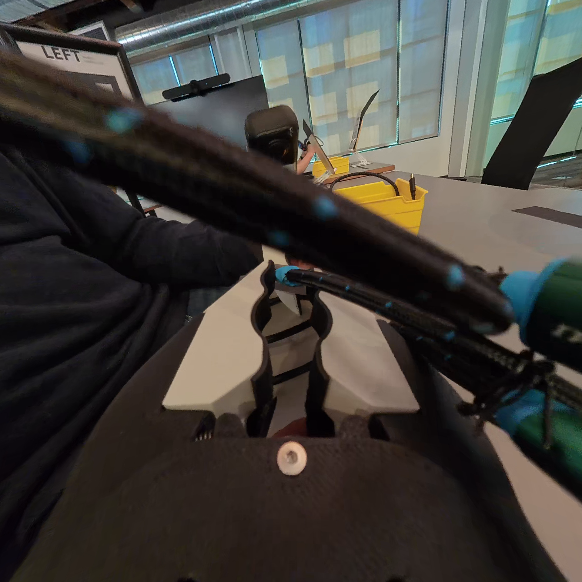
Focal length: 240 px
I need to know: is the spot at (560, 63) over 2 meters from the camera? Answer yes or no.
Yes
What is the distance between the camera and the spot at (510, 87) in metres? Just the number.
3.77
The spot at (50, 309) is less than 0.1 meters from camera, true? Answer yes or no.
No
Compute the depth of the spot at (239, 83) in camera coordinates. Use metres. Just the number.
3.00
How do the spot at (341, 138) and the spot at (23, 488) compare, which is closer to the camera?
spot at (23, 488)
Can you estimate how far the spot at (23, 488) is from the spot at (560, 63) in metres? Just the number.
6.41
